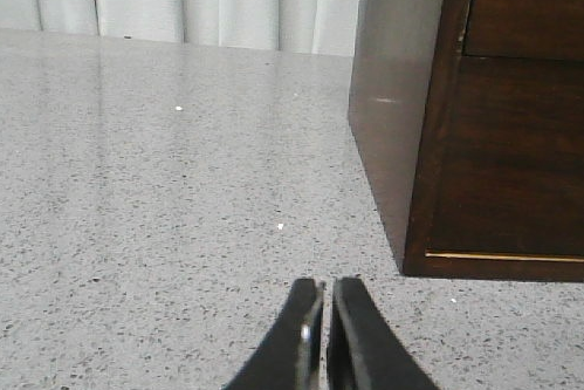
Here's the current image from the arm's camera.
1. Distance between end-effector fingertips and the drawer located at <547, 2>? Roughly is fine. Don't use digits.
Nineteen centimetres
